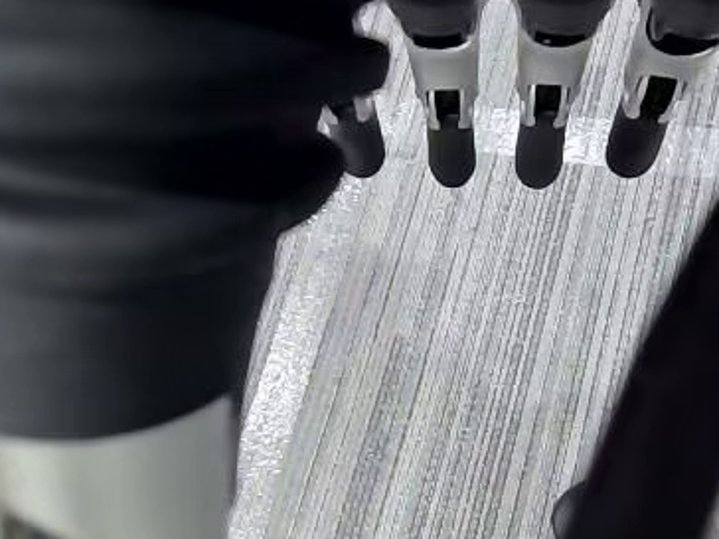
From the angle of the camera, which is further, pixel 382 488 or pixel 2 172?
pixel 382 488

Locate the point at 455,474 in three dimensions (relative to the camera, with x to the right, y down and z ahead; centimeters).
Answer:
(9.2, 19.5, 56.1)

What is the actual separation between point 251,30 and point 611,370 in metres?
0.55

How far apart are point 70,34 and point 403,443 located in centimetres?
57.2

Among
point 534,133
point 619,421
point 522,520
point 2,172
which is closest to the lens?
point 2,172

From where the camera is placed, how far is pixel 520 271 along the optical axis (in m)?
0.59

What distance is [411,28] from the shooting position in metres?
0.12

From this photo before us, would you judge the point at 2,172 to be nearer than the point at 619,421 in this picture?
Yes

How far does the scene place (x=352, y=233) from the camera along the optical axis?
2.191ft

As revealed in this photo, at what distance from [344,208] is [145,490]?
0.62 metres

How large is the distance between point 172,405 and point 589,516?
0.187 feet

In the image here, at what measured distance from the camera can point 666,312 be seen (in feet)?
0.31

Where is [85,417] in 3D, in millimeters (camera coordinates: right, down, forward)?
(-28, 15, 66)

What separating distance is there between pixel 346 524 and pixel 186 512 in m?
0.56

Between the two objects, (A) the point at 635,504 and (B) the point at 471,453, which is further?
(B) the point at 471,453

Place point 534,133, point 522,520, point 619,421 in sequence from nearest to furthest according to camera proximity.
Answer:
point 619,421 < point 534,133 < point 522,520

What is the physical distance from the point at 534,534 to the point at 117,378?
1.772ft

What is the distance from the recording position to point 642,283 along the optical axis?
0.54 m

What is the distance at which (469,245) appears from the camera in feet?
2.01

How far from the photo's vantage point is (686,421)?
0.08 metres

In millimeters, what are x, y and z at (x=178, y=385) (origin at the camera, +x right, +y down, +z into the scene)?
(-19, 13, 69)

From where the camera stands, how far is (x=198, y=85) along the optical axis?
5.6cm

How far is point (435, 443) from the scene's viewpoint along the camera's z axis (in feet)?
1.89
